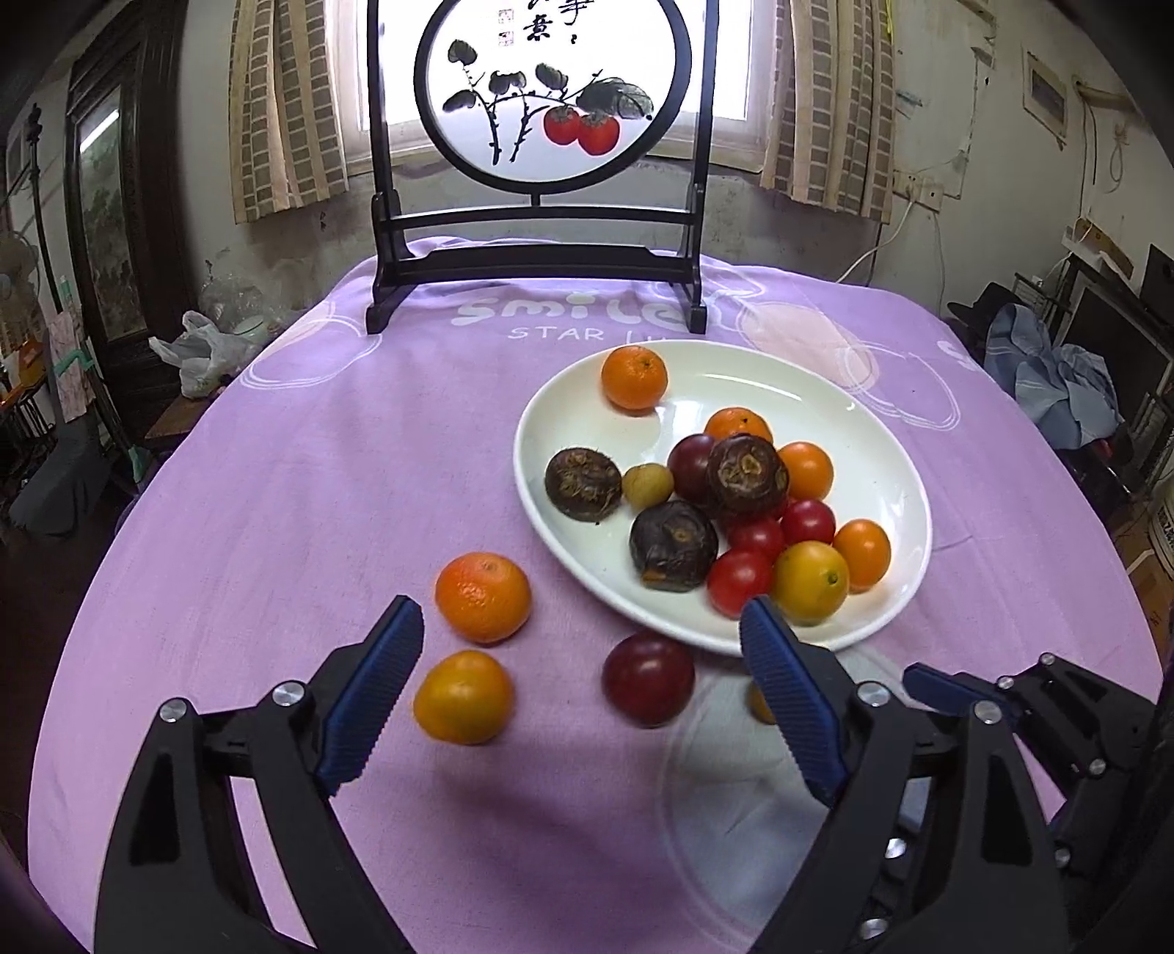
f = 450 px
Q: Asked to hand over the right-hand one of the two as seen in the picture, which would you give, the dark plum or the orange-yellow fruit near (x=463, y=696)?
A: The dark plum
Q: Of left or right, which half of the picture contains the part of the white plate near (x=844, y=428)?
A: Right
Q: With y measured upward from the image's bottom edge, which of the black-framed round painted screen or the orange-yellow fruit near (x=463, y=696) comes first when sorting by y descending?
A: The black-framed round painted screen
Q: To get the white plate near (x=844, y=428) more centred, should the arm rotate the camera a bit right?
A: Yes
